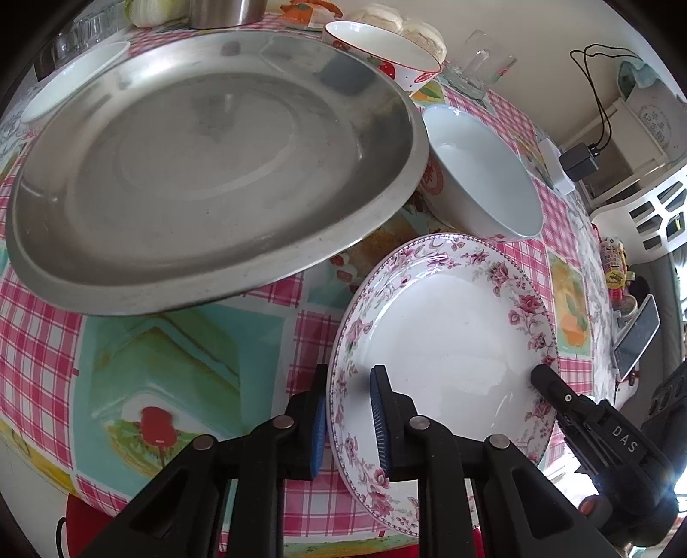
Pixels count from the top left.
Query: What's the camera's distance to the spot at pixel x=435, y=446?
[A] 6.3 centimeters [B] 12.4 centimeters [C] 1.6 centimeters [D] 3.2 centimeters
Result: [A] 6.3 centimeters
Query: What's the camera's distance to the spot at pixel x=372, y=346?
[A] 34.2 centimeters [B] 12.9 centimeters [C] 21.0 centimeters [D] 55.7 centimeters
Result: [B] 12.9 centimeters
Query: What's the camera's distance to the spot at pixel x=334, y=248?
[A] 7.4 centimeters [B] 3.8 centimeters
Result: [A] 7.4 centimeters
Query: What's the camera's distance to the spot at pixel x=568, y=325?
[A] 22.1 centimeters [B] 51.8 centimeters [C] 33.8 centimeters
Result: [A] 22.1 centimeters
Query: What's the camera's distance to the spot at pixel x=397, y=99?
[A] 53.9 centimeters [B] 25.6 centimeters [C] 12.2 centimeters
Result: [C] 12.2 centimeters
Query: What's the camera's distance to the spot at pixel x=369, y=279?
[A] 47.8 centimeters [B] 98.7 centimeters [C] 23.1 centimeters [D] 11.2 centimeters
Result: [D] 11.2 centimeters
